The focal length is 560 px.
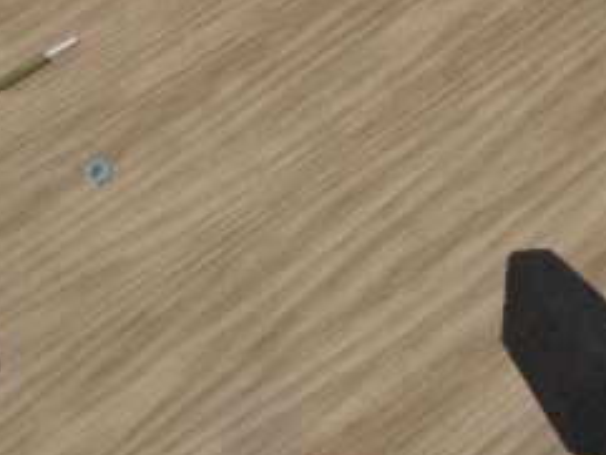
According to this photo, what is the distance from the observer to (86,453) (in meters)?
0.230

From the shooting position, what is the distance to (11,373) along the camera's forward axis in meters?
0.243

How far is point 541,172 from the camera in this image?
0.233 metres

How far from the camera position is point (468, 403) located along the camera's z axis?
0.216 meters

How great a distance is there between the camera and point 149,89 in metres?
0.271

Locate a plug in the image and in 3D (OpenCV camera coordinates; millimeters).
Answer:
(28, 66), at (-139, -83, 277)

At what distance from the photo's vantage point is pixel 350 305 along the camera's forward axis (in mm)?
230

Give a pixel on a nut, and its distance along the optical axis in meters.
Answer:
[94,169], 0.260 meters

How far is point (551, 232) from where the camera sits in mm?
226

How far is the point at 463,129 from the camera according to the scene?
0.796 feet
